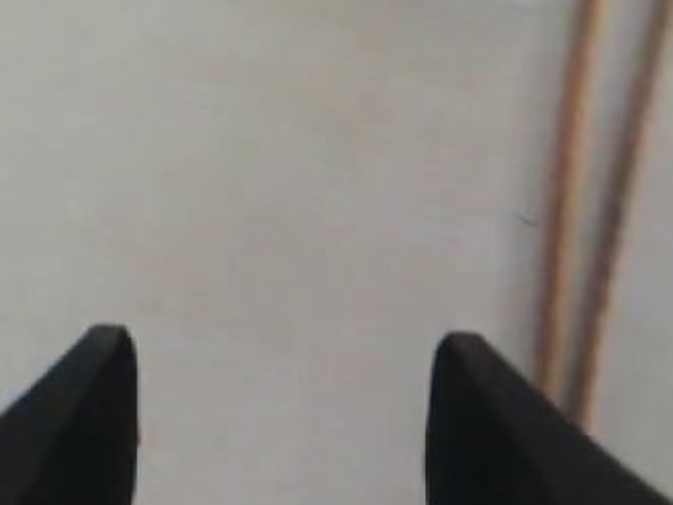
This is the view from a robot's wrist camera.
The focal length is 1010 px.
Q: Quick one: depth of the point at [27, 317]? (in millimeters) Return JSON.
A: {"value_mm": 301}
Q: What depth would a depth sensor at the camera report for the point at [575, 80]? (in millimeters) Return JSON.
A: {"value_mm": 325}
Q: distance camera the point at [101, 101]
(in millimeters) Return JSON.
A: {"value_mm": 291}
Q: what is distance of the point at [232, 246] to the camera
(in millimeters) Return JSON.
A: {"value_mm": 311}
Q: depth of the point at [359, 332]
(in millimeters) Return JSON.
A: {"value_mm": 328}
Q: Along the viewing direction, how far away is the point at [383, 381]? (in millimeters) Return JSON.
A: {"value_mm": 334}
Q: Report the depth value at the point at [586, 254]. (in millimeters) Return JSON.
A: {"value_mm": 341}
